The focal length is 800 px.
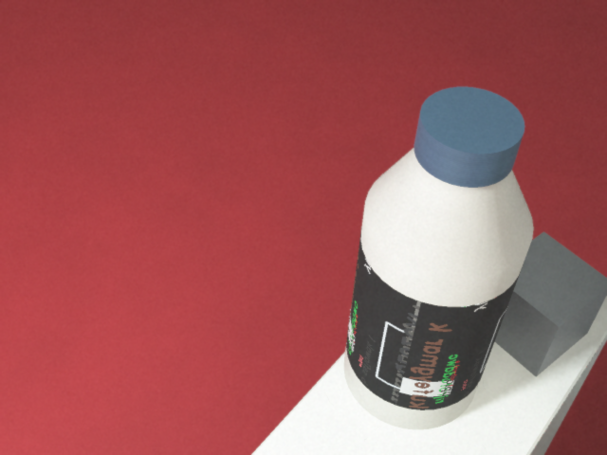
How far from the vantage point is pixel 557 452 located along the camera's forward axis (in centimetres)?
53.5

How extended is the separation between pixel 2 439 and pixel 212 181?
10.80 inches

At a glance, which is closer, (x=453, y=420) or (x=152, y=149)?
(x=453, y=420)

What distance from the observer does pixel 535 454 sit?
419mm

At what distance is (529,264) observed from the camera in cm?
32.3

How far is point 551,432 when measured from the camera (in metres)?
0.402

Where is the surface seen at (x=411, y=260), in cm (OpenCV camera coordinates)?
(3.3, 1.0, 24.4)

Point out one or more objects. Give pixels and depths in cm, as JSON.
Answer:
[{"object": "cube", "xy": [550, 304], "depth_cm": 31.0}]

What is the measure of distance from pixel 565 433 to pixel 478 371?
29.0cm

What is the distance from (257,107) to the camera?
0.769 m

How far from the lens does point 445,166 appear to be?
228mm

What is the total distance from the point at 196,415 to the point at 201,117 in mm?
314

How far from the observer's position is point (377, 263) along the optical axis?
25.7cm

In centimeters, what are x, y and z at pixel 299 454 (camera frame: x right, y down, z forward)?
(-0.2, 8.5, 30.1)

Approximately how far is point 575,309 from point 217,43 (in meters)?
0.606

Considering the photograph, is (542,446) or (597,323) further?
(542,446)

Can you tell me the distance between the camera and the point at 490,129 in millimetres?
229

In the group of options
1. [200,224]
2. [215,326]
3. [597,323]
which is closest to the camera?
[597,323]
